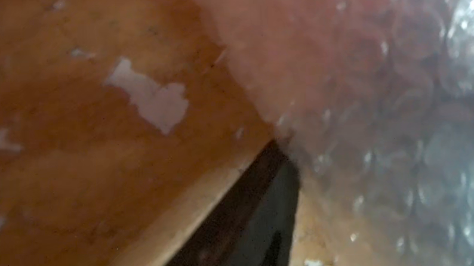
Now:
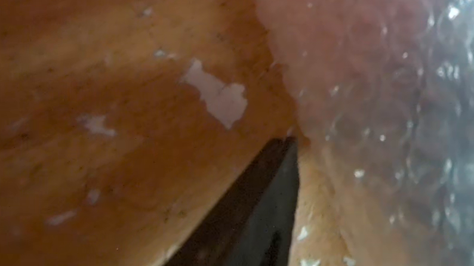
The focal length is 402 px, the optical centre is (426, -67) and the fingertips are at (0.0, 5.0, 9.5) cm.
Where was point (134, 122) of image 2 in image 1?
[45, 133]
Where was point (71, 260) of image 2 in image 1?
out of view
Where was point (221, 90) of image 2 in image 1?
[156, 92]
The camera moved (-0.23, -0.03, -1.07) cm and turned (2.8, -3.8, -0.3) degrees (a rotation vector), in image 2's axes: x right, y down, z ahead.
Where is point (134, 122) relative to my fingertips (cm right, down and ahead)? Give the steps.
Same point in image 1: (45, 133)
Lens distortion: small
With the camera's turn undone = (45, 133) rotated by (-2.8, 3.8, 0.3) degrees = (83, 144)
Shift in x = 83 - 134 = -51 px
Pixels from centre = 83 - 426 = -343 px
Depth = (focal length · move right - pixels from centre · move ahead) / shift = (402 · (-0.23) - (-343) · (-1.07)) / (-51) = (-92.46 - 367.01) / (-51) = -459.47 / (-51) = 9.0 cm
Right of the camera ≈ -6.6 cm
Down from the camera ≈ 4.0 cm
From the fingertips = (right, down, depth) - fingertips = (-6.6, 4.0, 9.0) - (0.0, 5.0, 9.5) = (-6.6, -1.0, -0.5) cm
Between the fingers? no
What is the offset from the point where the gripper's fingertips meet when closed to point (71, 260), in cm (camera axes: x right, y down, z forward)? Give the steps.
Same point in image 1: out of view, so can't triangulate
Depth ≈ 8.6 cm
Right of the camera ≈ -7.6 cm
Down from the camera ≈ 6.6 cm
From the fingertips = (right, down, depth) - fingertips = (-7.6, 6.6, 8.6) - (0.0, 5.0, 9.5) = (-7.6, 1.6, -0.9) cm
Between the fingers? no
